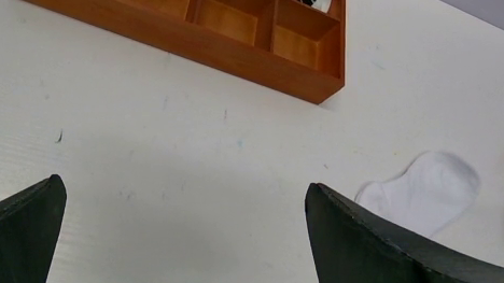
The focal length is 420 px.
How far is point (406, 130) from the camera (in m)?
0.524
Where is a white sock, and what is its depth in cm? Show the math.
Pixel: (437, 186)
Opposite edges: (407, 170), (439, 229)
Apparent size = sqrt((439 - 407)^2 + (229 - 170)^2) = 67 px
True size: about 7.7 cm
Depth = focal length * true size / apparent size = 420 * 7.7 / 67 = 48.3 cm
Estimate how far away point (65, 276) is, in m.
0.331
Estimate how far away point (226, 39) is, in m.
0.412
